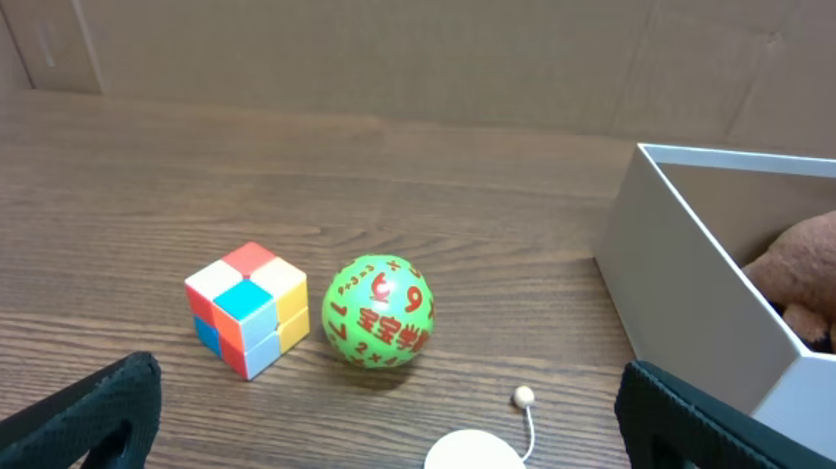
If I poke the left side of the multicoloured cube at (249, 289), as seen in the image, does it move closer to the brown plush toy? Format: JSON Answer: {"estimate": "yes"}
If I nudge the multicoloured cube at (249, 289) closer to the brown plush toy, which way does it travel in the photo, right or left? Format: JSON Answer: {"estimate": "right"}
